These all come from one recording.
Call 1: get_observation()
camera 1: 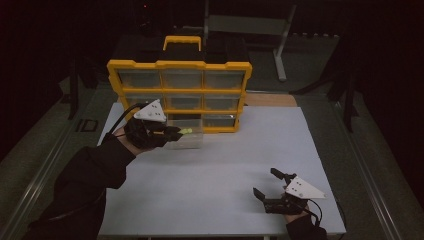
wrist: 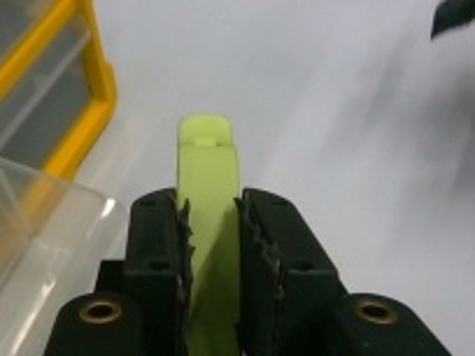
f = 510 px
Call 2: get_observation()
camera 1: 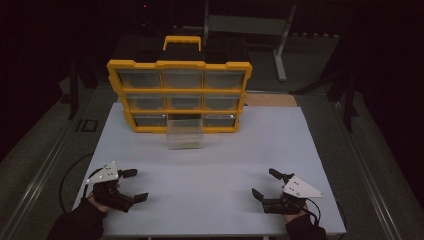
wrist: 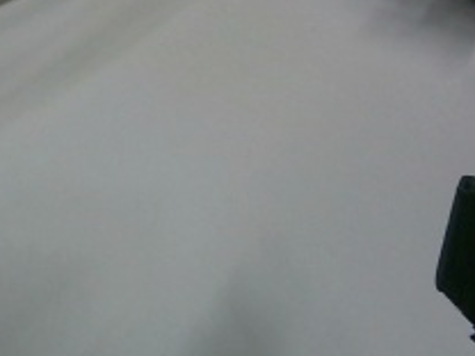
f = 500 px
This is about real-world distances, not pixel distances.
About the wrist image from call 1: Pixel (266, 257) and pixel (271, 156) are 32 cm apart.
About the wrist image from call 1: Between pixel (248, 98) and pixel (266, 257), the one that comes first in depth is pixel (266, 257).
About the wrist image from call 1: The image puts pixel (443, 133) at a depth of 42 cm.
